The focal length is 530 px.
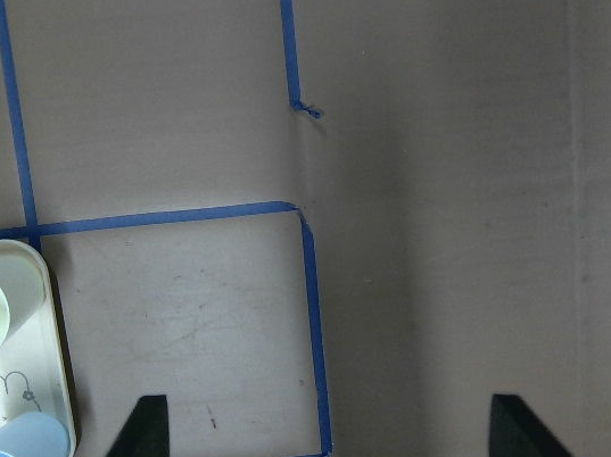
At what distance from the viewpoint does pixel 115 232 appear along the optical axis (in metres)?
0.463

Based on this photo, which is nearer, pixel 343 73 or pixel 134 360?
pixel 343 73

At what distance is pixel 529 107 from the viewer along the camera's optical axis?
460 mm

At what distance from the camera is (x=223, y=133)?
1.489 feet

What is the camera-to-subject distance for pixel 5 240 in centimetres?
45.1

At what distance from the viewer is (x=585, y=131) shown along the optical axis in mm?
465

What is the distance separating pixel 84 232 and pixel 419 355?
320mm

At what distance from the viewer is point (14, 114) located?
44.5cm

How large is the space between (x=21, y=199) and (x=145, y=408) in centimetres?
39.0

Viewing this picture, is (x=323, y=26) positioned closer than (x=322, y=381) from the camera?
Yes

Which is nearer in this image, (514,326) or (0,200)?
(0,200)

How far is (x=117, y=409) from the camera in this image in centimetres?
48.6

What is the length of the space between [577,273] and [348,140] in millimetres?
239

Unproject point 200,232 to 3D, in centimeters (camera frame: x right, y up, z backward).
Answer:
(-9.3, -0.4, -46.5)

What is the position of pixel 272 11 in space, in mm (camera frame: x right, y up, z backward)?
(-28, 183, -441)

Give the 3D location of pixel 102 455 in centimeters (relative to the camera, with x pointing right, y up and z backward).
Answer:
(-18.9, -21.2, -49.2)

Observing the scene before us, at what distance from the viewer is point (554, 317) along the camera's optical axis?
1.598 feet

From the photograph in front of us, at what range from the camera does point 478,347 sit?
0.488m

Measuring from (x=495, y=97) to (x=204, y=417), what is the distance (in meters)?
0.388

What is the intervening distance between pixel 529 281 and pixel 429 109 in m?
0.179

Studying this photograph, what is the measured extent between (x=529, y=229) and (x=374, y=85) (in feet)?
0.616
